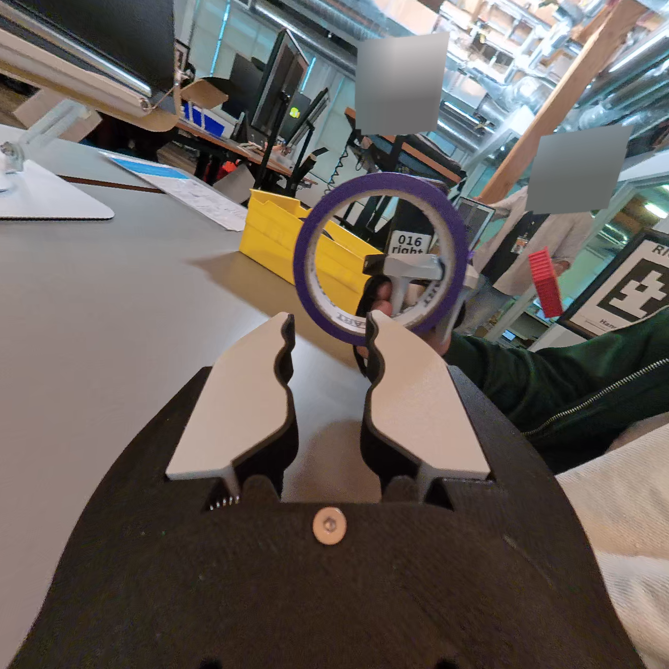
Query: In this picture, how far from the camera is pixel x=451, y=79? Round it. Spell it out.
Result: four hundred seven centimetres
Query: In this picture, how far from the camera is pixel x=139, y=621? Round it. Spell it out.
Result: four centimetres
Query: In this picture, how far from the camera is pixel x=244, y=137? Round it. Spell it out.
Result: three hundred seventy-six centimetres
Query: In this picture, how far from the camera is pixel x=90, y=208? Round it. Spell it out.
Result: thirty-five centimetres
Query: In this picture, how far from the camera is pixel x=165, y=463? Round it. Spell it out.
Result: six centimetres
